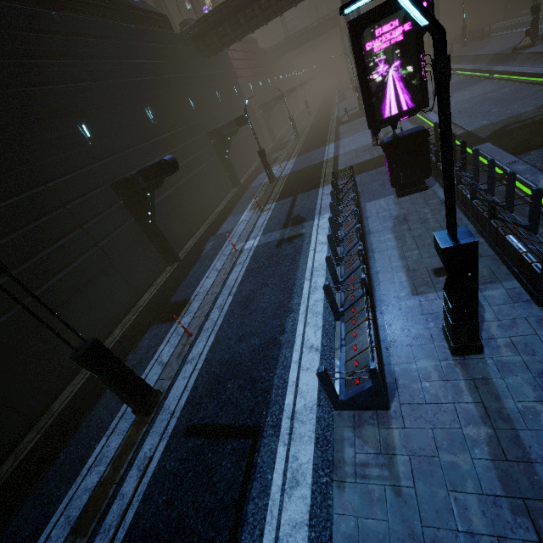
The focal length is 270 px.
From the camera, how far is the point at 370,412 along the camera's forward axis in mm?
5000

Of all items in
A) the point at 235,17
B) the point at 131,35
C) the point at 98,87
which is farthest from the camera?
the point at 235,17

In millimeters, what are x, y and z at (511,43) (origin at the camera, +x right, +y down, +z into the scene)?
(23684, -22510, 26828)

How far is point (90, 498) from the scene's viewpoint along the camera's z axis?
19.4 feet

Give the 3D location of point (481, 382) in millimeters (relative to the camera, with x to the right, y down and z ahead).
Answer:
(3619, 1908, 4680)

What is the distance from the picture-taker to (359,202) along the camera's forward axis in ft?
38.3

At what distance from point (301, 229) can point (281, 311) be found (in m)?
5.20

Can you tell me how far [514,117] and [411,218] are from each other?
12.7m

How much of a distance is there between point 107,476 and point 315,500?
4.85m

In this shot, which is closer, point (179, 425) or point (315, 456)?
point (315, 456)

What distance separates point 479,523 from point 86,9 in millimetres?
23702

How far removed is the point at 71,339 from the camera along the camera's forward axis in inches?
404

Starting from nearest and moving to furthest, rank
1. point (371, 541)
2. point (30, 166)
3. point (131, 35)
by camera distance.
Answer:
1. point (371, 541)
2. point (30, 166)
3. point (131, 35)

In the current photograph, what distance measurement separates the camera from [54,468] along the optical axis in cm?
693

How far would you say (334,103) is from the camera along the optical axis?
4562 centimetres

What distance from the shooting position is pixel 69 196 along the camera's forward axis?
11062 mm

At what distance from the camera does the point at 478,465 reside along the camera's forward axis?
12.7 feet

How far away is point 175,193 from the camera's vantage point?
17.1 meters

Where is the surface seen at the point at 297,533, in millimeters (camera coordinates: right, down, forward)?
(388, 3924, 4070)

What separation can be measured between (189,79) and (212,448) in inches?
996

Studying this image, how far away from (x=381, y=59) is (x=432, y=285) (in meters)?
7.41

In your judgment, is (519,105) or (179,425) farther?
(519,105)

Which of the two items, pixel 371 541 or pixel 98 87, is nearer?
pixel 371 541
